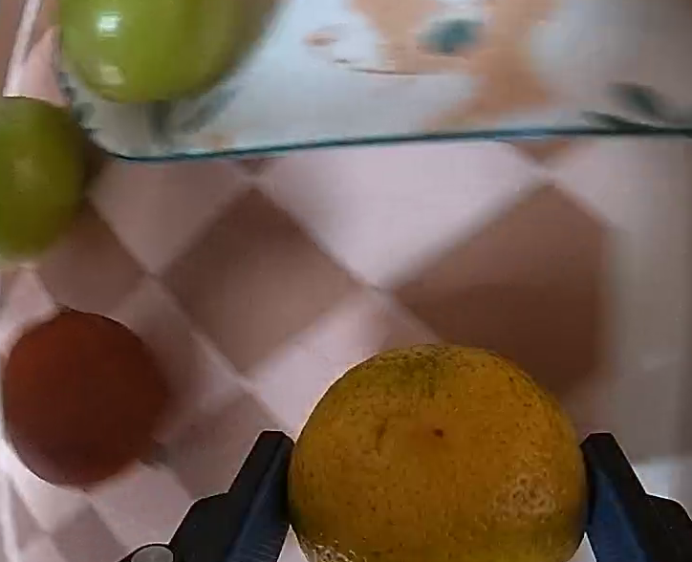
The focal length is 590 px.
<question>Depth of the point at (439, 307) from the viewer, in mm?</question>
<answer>about 144 millimetres</answer>
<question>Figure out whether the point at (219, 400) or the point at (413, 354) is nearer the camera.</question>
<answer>the point at (413, 354)</answer>
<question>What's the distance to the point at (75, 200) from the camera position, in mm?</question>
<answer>about 198 millimetres</answer>
